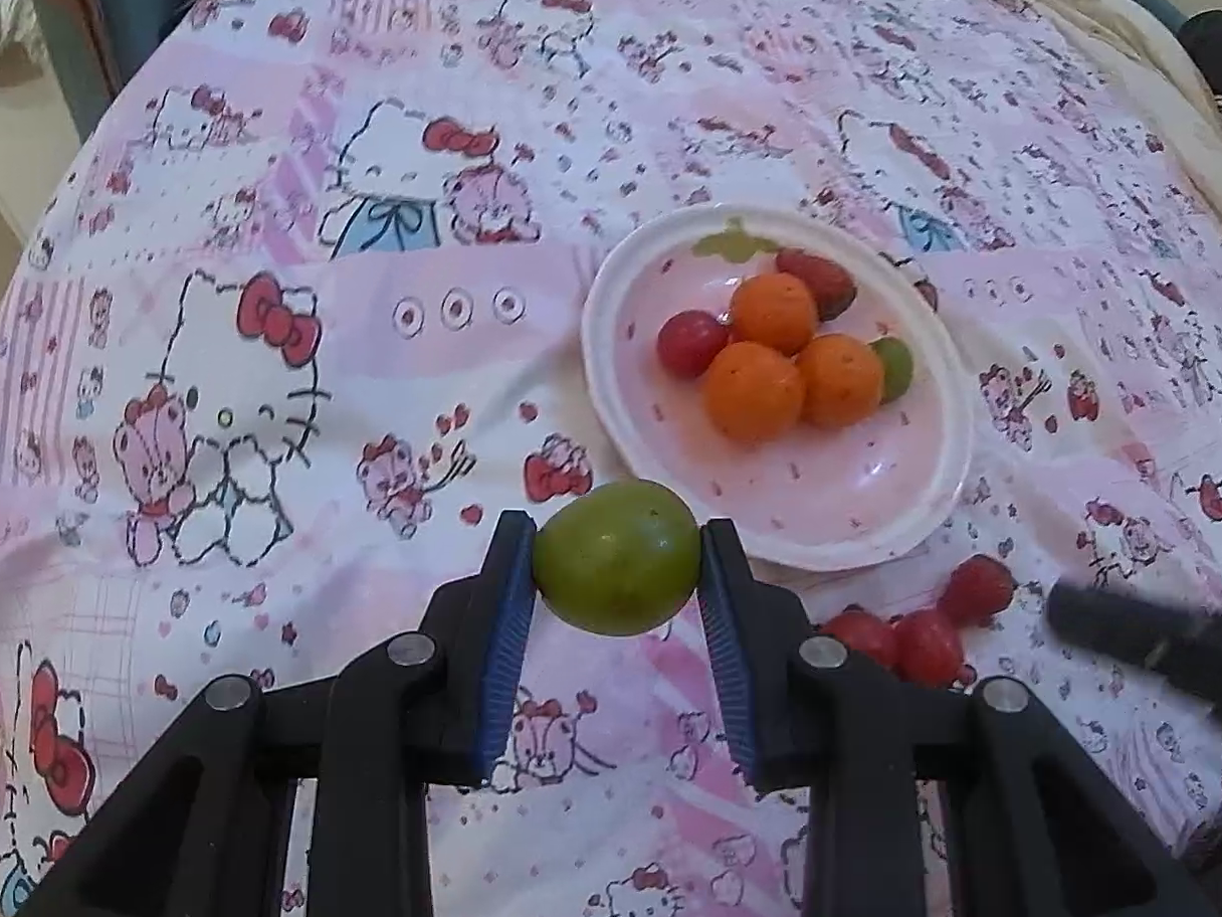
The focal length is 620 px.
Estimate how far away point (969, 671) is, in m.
0.213
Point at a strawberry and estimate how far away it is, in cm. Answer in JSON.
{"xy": [981, 586], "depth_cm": 22.3}
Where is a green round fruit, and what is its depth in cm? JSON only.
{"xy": [618, 555], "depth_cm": 10.5}
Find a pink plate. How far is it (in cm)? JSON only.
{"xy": [813, 501], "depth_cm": 26.1}
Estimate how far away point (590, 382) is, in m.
0.244
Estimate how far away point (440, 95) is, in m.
0.345
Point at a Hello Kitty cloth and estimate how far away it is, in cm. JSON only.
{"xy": [277, 364], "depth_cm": 22.8}
